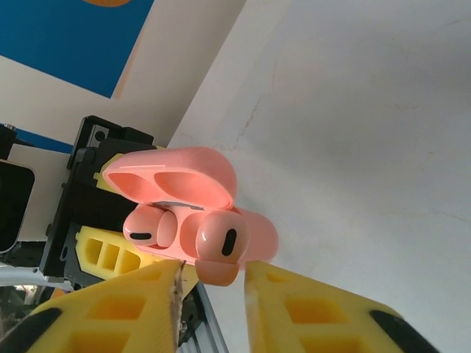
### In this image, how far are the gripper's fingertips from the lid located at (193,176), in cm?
2.9 cm

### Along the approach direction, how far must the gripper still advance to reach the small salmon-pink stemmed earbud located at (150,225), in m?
0.022 m

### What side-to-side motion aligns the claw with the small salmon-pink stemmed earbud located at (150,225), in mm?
left by 22 mm

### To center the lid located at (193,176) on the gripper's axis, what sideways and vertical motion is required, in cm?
left by 0.6 cm / up by 2.4 cm

